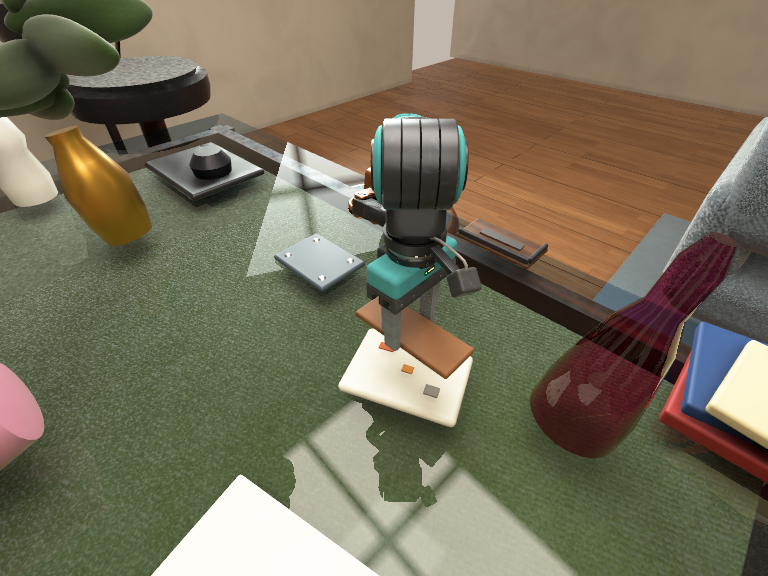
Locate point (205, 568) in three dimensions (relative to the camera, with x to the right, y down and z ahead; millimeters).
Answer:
(-191, 300, 432)

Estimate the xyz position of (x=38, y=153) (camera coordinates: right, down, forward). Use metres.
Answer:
(-2.183, -0.850, 2.550)

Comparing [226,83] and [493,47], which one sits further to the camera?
[493,47]

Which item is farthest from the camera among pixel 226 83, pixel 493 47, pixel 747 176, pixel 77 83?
pixel 493 47

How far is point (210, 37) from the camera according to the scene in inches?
116.65

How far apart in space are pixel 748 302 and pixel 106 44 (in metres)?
1.65

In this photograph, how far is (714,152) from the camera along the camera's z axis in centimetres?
318.3

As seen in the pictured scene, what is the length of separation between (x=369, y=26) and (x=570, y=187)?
2621mm

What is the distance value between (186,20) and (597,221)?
3.05 metres

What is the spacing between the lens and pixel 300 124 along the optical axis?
3.67 metres

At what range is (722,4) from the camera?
142.88 inches

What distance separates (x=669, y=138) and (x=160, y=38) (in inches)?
157.66

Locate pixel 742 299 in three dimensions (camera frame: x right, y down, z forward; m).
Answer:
(1.109, 0.036, 1.249)

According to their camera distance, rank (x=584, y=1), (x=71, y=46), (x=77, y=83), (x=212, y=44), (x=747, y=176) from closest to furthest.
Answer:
(x=71, y=46), (x=747, y=176), (x=77, y=83), (x=212, y=44), (x=584, y=1)

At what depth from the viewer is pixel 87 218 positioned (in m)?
0.82

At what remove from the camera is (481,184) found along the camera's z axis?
9.127 ft

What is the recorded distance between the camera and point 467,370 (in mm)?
619

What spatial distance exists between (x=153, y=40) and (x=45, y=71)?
301.1 centimetres

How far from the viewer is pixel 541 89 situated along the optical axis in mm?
4480

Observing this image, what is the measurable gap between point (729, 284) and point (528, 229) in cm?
116.5

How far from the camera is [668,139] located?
11.107 feet

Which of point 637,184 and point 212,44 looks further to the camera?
point 212,44
